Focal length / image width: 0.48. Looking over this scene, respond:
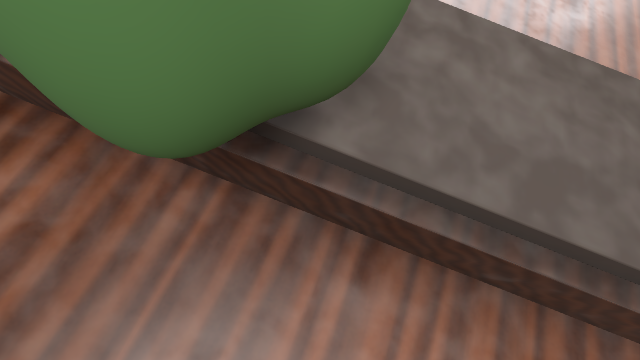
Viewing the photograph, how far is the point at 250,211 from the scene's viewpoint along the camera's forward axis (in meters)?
0.399

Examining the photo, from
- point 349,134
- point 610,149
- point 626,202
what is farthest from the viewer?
point 610,149

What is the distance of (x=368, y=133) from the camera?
32.8cm

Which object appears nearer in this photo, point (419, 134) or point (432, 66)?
point (419, 134)

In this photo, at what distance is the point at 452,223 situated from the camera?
1.099 feet

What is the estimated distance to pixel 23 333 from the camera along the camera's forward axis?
1.031 ft

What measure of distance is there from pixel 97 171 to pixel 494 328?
1.702ft

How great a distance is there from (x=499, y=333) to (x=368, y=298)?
0.166 metres

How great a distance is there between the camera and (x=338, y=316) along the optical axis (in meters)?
0.366

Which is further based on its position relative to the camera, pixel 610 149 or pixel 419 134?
pixel 610 149

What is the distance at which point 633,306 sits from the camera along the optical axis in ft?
1.081

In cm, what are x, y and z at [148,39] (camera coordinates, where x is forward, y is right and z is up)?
(11.6, -6.2, 5.1)

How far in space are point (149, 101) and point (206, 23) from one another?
0.044 metres

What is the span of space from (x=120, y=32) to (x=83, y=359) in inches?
13.59

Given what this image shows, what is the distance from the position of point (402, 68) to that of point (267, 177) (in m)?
0.200

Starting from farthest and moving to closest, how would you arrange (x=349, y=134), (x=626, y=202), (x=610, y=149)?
(x=610, y=149) → (x=626, y=202) → (x=349, y=134)

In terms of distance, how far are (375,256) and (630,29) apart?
0.786 meters

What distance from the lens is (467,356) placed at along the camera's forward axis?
37.0 cm

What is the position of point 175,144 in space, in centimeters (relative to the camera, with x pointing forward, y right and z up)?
(17.7, -8.0, 2.0)

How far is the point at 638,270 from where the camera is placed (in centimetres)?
31.5

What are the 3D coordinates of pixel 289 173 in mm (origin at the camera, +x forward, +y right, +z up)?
(329, -31, 7)

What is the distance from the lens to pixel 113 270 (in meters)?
0.349

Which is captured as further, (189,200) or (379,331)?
(189,200)
